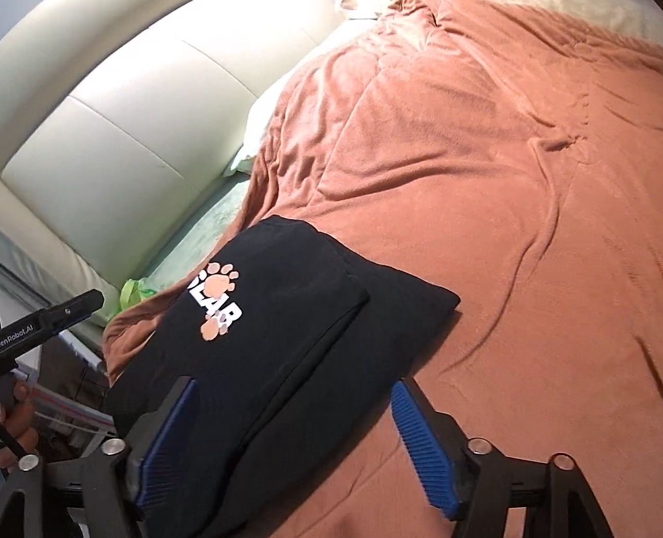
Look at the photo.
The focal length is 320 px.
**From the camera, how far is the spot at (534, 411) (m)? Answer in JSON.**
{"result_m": 0.180}

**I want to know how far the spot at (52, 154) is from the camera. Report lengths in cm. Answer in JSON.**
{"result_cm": 49.6}

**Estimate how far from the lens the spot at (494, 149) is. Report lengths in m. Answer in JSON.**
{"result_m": 0.358}

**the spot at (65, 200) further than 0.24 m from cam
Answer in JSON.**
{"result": true}

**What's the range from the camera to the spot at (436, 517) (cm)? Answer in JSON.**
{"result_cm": 16.1}

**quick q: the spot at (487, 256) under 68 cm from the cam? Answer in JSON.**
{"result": true}

